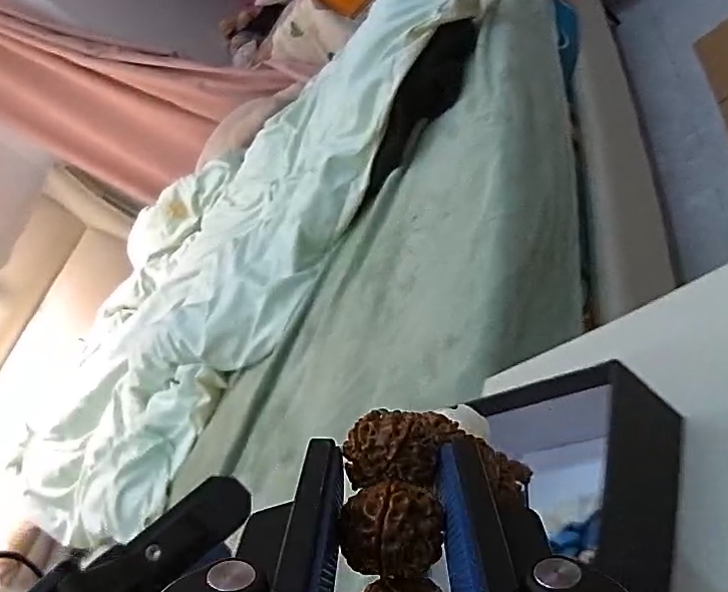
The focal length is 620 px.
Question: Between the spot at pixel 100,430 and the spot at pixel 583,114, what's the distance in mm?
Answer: The 3D distance between the spot at pixel 100,430 and the spot at pixel 583,114 comes to 1038 mm.

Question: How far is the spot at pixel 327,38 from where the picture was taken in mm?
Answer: The distance from the camera to the spot at pixel 327,38 is 1740 mm.

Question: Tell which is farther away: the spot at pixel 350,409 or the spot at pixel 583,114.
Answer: Of the spot at pixel 350,409 and the spot at pixel 583,114, the more remote from the camera is the spot at pixel 583,114.

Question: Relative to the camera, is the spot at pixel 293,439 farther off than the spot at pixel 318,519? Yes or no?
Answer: Yes.

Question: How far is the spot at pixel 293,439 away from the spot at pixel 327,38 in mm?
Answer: Measured point to point, the spot at pixel 293,439 and the spot at pixel 327,38 are 1473 mm apart.

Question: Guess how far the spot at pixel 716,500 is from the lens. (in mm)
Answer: The depth at the spot at pixel 716,500 is 210 mm.

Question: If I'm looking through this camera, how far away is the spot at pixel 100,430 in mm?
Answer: In camera coordinates, the spot at pixel 100,430 has a depth of 1138 mm.

